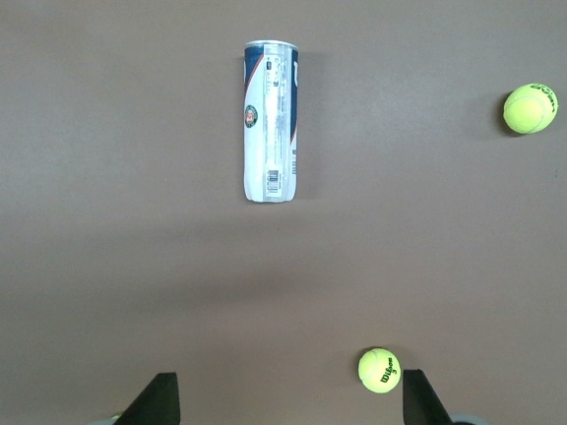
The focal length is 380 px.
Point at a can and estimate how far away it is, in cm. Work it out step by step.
Position in the image: (271, 61)
Edges: (271, 40), (271, 202)
Size in pixels = 202 - 40 = 162 px
Real size ≈ 20.8 cm
Depth = focal length × real size / size in pixels = 380 × 20.8 / 162 = 48.8 cm
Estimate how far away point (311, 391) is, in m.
0.671
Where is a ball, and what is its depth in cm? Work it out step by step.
Position in the image: (532, 107)
Edges: (523, 86), (537, 130)
Size in pixels = √((537 - 523)² + (130 - 86)²) = 46 px
Real size ≈ 6.5 cm
Depth = focal length × real size / size in pixels = 380 × 6.5 / 46 = 53.7 cm
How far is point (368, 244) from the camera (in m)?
0.612
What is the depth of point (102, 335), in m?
0.653
